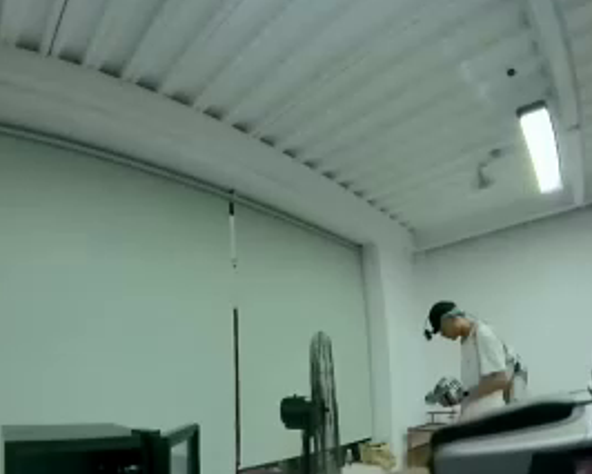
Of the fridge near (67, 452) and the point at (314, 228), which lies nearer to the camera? The fridge near (67, 452).
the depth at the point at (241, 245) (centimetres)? Roughly 241.2 centimetres.
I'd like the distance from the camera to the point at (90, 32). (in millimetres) Roughly 1486 millimetres.
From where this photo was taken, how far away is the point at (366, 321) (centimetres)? Roughly 348.2 centimetres.
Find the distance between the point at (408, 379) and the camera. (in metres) Roughly 3.497 metres.
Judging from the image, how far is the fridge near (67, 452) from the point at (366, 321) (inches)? Roughly 126.7 inches.
